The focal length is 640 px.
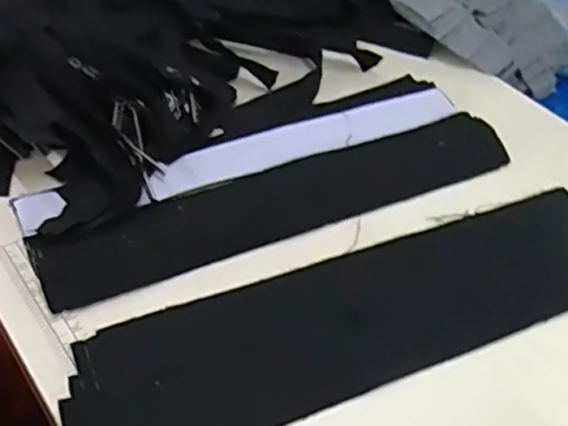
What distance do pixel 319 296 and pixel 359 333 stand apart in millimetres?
38

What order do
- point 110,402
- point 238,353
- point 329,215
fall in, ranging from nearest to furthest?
point 110,402, point 238,353, point 329,215

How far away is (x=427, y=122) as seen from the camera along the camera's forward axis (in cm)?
59.3

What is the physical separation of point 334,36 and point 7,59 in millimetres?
342

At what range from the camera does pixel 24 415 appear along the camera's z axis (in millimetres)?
631

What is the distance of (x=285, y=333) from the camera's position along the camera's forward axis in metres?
0.417

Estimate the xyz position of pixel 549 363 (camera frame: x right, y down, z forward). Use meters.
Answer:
(0.176, 0.100, 0.428)

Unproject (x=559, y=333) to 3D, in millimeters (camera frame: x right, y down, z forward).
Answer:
(189, 83, 446)

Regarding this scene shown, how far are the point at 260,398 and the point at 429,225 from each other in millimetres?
203

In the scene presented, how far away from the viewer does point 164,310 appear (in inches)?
16.71

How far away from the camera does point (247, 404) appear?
383 mm

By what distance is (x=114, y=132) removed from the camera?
507 millimetres

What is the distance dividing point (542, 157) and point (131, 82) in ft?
1.204

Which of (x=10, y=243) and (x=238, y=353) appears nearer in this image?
(x=238, y=353)

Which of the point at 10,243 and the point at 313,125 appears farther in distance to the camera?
the point at 313,125

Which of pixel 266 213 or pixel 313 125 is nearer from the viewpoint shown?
pixel 266 213

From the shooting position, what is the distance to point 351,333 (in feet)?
1.398

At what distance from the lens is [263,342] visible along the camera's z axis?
0.411 meters

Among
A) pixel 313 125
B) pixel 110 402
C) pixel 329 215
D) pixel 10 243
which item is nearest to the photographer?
pixel 110 402

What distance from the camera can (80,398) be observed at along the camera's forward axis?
0.364 m

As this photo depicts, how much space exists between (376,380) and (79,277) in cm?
20.4

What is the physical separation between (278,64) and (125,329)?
1.077 ft

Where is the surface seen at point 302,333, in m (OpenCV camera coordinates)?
(0.012, 0.079, 0.419)
